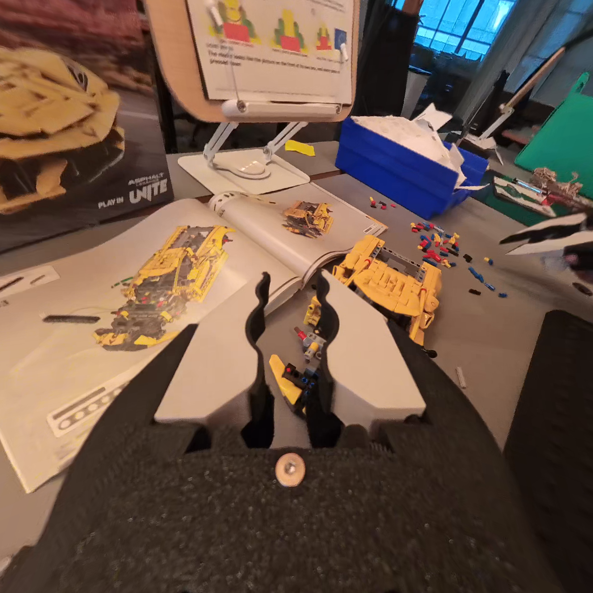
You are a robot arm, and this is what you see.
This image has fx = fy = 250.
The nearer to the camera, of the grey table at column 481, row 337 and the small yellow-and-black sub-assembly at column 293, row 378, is the small yellow-and-black sub-assembly.
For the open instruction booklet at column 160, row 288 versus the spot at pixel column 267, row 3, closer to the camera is the open instruction booklet at column 160, row 288.
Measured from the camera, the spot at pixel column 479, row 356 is 0.30 meters away.
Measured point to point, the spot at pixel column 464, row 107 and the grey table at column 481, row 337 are 6.69 meters apart.
